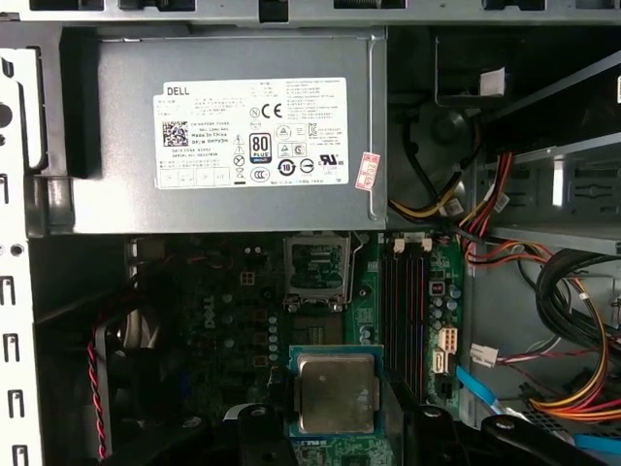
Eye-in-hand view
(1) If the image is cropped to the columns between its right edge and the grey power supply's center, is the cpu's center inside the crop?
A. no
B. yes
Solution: B
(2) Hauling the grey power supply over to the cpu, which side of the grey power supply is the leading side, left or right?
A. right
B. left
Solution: A
